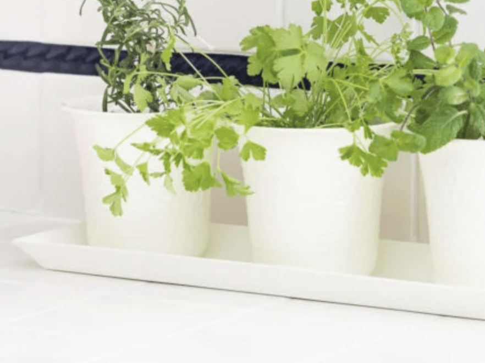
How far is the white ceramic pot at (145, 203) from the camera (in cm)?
236.5
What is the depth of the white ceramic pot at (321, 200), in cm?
227.8
